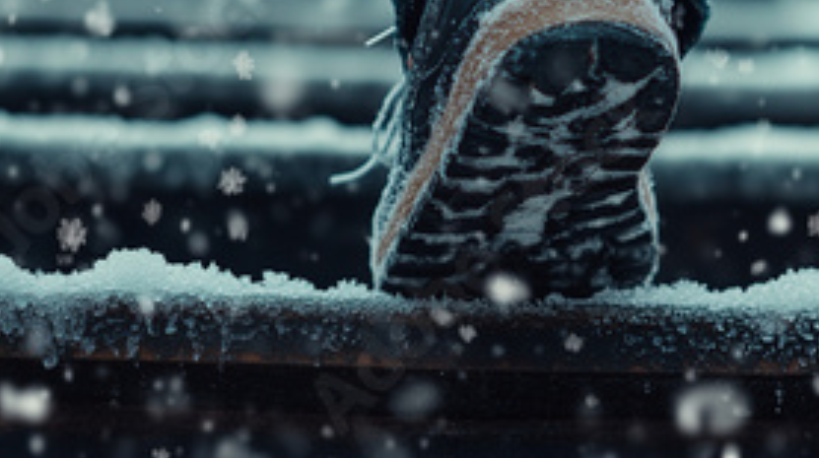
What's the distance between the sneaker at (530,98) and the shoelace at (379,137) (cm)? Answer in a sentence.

As the crow flies, the sneaker at (530,98) to the shoelace at (379,137) is 19.8 cm.

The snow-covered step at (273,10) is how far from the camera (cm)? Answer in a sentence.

The distance from the camera to the snow-covered step at (273,10) is 132.9 cm.

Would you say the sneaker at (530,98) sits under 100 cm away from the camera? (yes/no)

Yes

